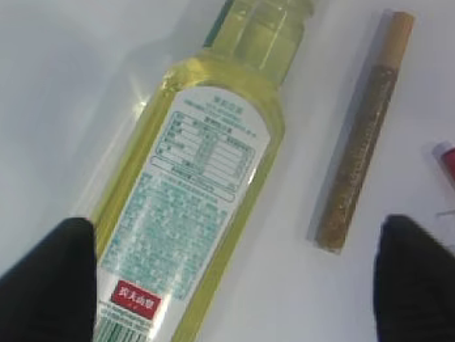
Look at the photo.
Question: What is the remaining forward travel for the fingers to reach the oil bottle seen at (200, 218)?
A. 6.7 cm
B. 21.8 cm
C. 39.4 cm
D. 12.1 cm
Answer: D

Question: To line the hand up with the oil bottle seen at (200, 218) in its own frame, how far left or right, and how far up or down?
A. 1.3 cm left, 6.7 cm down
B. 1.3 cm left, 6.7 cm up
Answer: A

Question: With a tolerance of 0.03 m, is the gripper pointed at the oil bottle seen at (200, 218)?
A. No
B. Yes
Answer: A

